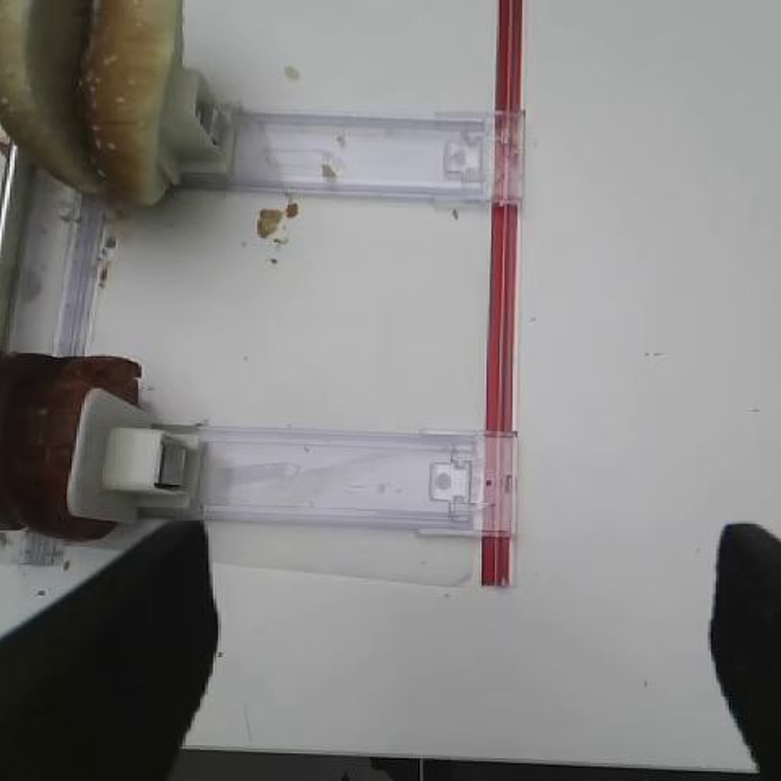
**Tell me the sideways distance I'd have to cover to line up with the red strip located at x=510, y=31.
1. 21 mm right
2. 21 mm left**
1

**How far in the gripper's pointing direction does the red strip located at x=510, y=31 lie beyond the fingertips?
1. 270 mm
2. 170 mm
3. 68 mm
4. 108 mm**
1

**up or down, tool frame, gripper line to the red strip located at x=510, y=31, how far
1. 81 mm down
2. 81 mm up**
2

